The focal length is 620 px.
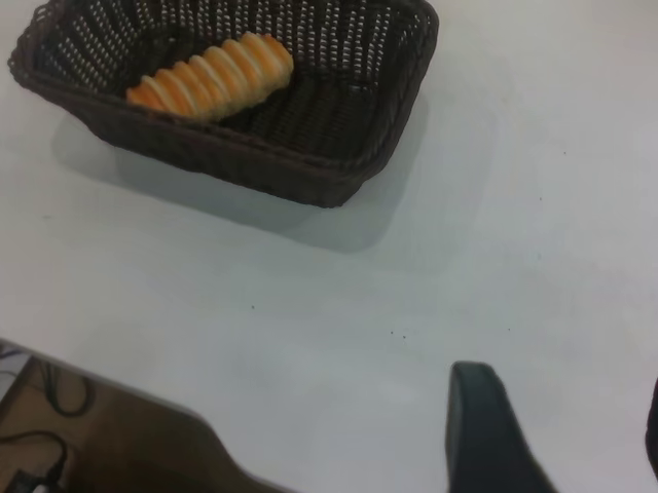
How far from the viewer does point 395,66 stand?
0.536 meters

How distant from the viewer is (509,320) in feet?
1.535

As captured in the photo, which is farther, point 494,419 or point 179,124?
point 179,124

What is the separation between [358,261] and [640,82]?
1.092ft

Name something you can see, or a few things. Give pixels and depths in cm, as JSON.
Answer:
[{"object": "bread", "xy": [211, 77], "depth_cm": 50.3}, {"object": "basket", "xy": [309, 175], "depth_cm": 42.2}]

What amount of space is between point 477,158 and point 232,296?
0.244m

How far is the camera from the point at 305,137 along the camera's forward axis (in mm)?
545

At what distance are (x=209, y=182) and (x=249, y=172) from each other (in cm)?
7.2

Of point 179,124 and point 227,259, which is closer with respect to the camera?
point 179,124

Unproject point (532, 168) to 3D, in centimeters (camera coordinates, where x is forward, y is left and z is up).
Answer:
(54.0, -17.9, 7.1)

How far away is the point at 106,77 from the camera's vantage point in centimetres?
54.8

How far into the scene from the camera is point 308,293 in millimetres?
479

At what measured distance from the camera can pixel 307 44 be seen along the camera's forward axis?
0.565 meters

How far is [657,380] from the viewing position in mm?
445

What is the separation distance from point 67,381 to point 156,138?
958mm

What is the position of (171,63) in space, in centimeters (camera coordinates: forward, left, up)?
(58.6, 14.2, 17.6)

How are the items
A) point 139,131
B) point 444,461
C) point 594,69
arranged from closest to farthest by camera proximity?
1. point 444,461
2. point 139,131
3. point 594,69

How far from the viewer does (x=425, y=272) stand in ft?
1.603
